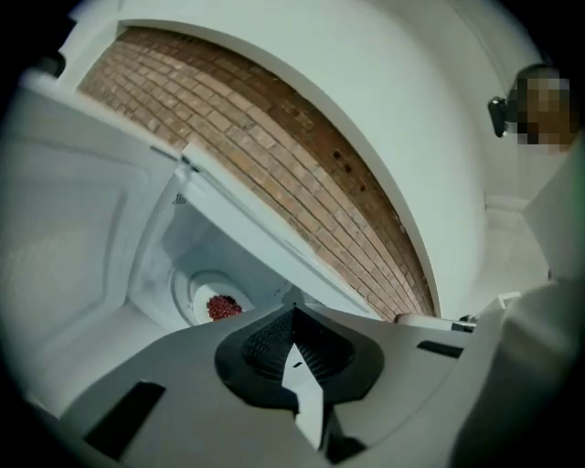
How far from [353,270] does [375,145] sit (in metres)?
0.584

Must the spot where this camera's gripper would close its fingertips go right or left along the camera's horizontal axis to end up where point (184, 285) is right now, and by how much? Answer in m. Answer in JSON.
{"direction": "left", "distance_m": 0.230}

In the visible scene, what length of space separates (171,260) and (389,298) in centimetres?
119.3

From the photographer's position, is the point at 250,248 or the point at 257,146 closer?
the point at 250,248

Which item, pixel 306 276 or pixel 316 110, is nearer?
pixel 306 276

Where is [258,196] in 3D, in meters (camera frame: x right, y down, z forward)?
(-0.135, -0.147, 0.517)

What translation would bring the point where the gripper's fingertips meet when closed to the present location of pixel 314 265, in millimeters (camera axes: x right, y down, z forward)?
(20, -12, 64)

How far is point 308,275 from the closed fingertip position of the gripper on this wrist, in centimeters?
5.7

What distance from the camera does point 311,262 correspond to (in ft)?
0.561

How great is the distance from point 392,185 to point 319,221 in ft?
1.167

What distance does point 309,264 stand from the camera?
16.7 cm

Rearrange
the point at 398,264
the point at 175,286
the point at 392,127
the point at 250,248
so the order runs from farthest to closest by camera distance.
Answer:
the point at 398,264 > the point at 392,127 > the point at 175,286 > the point at 250,248

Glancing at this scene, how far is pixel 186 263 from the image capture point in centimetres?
27.7

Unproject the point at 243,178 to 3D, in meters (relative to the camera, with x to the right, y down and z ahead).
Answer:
(-0.189, -0.212, 0.491)

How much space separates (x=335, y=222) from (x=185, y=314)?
1.946 feet

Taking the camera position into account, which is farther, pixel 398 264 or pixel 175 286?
pixel 398 264

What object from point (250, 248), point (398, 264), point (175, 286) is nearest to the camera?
point (250, 248)

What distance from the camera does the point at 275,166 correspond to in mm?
503

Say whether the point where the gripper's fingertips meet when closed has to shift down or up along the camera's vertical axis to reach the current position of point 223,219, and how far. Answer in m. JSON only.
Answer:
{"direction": "up", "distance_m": 0.068}

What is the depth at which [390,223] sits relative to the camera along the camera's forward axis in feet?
2.174

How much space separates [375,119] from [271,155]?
1.402ft

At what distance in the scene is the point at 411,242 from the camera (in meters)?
0.736

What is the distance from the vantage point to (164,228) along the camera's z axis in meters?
0.137

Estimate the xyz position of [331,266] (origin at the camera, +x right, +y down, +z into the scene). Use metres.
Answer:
(0.186, 0.160, 0.649)

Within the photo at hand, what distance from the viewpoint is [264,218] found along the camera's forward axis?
0.486 feet

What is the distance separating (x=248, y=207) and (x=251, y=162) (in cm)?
43.7

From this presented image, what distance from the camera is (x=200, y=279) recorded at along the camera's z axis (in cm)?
28.3
